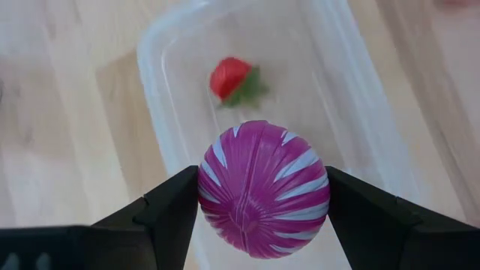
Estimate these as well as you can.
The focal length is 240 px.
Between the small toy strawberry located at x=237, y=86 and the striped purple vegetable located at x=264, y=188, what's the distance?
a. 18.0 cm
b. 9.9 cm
b
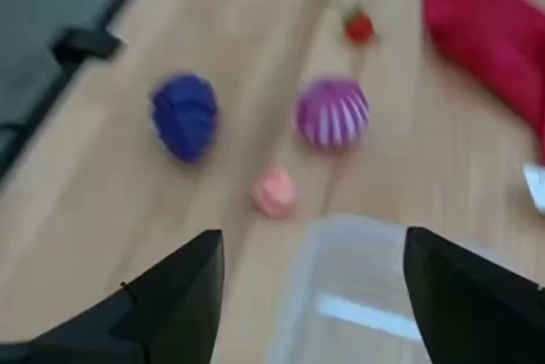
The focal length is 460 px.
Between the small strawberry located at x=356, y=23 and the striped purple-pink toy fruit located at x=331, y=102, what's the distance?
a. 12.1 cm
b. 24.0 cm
a
